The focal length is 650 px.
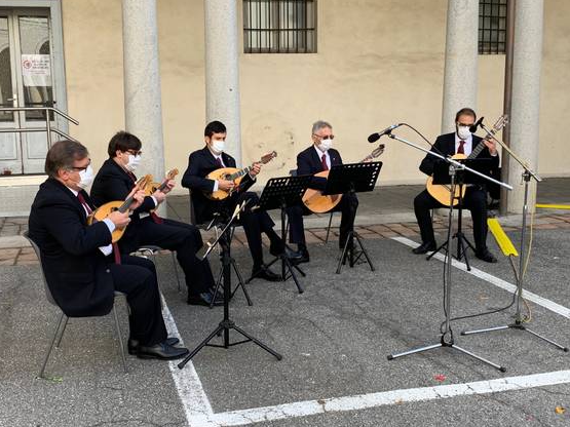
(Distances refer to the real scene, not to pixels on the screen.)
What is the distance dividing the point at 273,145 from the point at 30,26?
4372 mm

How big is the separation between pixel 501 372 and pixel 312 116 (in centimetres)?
788

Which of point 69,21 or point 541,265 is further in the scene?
point 69,21

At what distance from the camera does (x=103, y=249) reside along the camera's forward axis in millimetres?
4177

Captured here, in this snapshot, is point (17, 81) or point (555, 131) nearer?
point (17, 81)

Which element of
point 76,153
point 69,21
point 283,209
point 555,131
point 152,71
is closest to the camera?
point 76,153

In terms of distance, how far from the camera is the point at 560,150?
1298 centimetres

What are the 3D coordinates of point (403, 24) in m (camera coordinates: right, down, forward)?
(2.14, -3.43, 11.82)

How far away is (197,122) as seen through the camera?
35.8 feet

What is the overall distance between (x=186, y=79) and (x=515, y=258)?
20.1ft

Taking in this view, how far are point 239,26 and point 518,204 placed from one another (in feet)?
17.6

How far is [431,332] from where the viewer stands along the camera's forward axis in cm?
498

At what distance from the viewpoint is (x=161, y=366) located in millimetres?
4340

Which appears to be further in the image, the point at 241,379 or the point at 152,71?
the point at 152,71

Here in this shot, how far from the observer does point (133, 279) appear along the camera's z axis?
14.0 ft

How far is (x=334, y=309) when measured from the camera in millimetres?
5511

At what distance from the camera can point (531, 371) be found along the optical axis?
427 centimetres

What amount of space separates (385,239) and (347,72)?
464cm

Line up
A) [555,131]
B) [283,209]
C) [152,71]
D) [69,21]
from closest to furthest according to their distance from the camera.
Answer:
[283,209] → [152,71] → [69,21] → [555,131]

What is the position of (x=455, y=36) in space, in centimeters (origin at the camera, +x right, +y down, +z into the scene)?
(232, -241, 890)

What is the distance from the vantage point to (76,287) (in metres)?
4.09

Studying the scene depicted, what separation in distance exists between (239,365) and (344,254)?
2621mm

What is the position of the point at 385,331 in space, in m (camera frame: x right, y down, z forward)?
(0.77, 0.90, 5.01)
